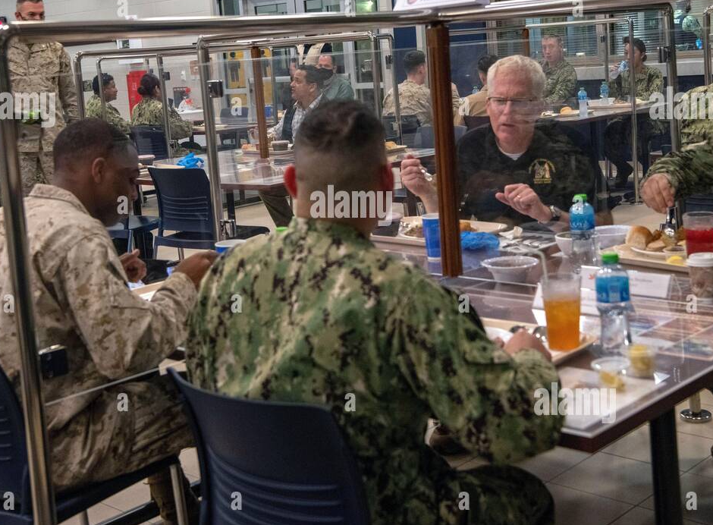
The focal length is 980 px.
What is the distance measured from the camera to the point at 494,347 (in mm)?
1551

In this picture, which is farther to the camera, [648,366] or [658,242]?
[658,242]

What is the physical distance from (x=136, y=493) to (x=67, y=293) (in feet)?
4.54

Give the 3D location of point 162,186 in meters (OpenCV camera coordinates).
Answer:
(-0.99, -0.39, 4.99)

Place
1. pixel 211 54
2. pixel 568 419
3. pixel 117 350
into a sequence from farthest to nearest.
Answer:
pixel 211 54 → pixel 117 350 → pixel 568 419

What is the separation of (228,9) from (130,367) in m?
9.93

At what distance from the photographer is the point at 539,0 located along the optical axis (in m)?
2.35

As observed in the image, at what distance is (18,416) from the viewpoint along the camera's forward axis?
2.02 meters

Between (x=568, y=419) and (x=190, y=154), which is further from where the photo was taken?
(x=190, y=154)

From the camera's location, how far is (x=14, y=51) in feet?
15.6

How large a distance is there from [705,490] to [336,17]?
1.75m

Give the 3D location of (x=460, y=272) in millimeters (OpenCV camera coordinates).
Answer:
(283, 28, 2661)

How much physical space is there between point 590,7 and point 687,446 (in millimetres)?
1654

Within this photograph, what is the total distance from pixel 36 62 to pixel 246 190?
1.97 metres

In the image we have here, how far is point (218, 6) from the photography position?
1147 centimetres

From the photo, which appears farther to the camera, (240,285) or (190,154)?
(190,154)

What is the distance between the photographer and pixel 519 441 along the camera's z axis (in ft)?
5.00

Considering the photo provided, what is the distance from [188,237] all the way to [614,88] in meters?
2.90

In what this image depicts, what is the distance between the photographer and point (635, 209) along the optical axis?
4.29m

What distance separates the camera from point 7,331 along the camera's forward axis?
209 centimetres

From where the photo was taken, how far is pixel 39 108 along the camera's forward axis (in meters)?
3.61

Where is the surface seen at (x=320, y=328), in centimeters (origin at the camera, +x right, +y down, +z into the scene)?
(-6, 10, 157)

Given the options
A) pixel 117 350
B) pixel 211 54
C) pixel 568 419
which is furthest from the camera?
pixel 211 54
